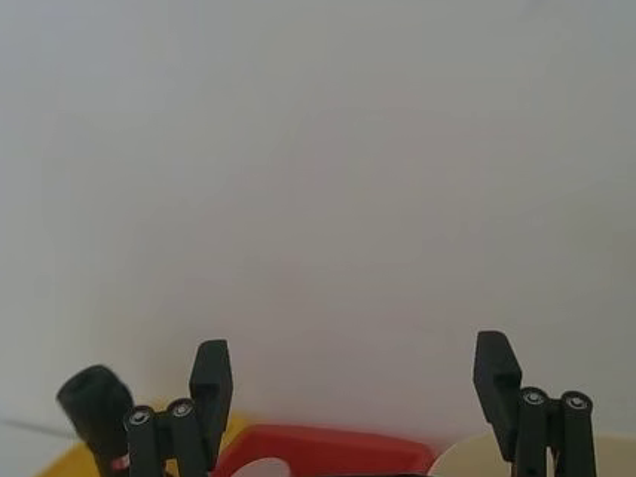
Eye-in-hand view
Question: Please estimate how far point (180, 257) lies from point (563, 104). Report lengths in inches. Roughly is fine. Digits only.
Answer: 13

Question: Give the depth of point (587, 54) relative to the camera. Report lengths in inches. Roughly is fine. Digits only.
Answer: 12

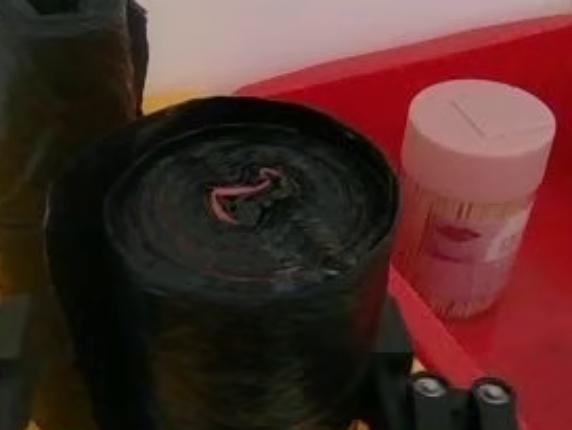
Question: Please estimate how far point (95, 53) lies from point (254, 66). Report lengths in inches. Roughly is fine. Digits only.
Answer: 6

Question: Give the depth of point (28, 72) relative to the camera. Report lengths in inches. Roughly is fine. Digits only.
Answer: 8

